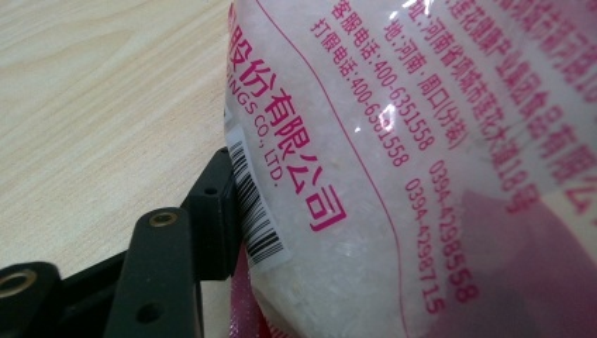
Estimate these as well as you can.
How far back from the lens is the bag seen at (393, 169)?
2.2 inches.
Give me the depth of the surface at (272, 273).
2.7 inches.
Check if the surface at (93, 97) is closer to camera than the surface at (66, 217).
No.
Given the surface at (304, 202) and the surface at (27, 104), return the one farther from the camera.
The surface at (27, 104).
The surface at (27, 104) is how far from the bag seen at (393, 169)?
6.0 inches.
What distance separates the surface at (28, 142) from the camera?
4.7 inches.
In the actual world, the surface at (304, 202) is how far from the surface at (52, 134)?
4.6 inches.
